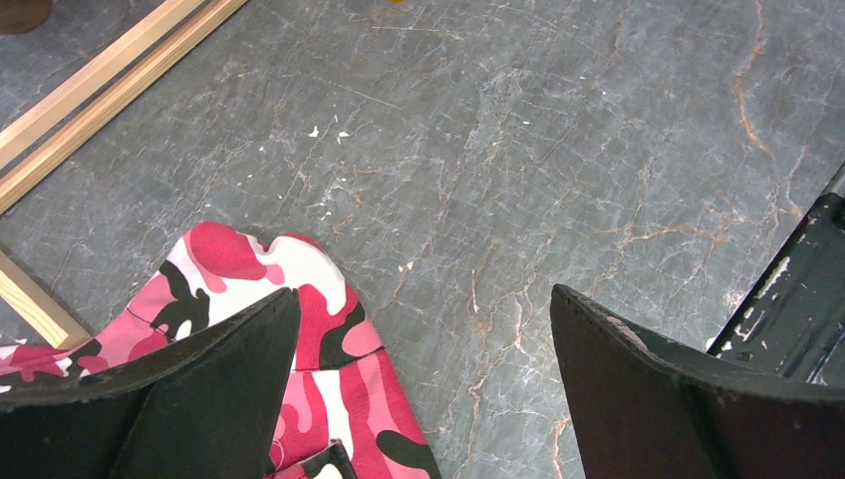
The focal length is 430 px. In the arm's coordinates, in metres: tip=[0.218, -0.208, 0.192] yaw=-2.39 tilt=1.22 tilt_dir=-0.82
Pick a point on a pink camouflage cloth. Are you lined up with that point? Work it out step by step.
Pink camouflage cloth: pixel (347, 434)
Spot straight below the gripper: (426, 345)
Gap right in the picture ≈ -0.052 m
Gap up in the picture ≈ -0.058 m
Picture right, in the arm's axes = (cos(yaw), sin(yaw)) = (cos(-2.39), sin(-2.39)) = (-0.731, -0.683)
Picture up, in the arm's axes = (-sin(yaw), cos(yaw)) = (0.683, -0.731)
Move = gap right * picture right + gap up * picture up = -0.052 * (-0.731, -0.683) + (-0.058) * (0.683, -0.731) = (-0.002, 0.078) m
Target = tip + move = (0.218, -0.208) + (-0.002, 0.078) = (0.216, -0.130) m
Length of the move = sqrt((-0.002)^2 + 0.078^2) = 0.078 m
Lined up (within 0.02 m)? 0.078 >= 0.02, so no
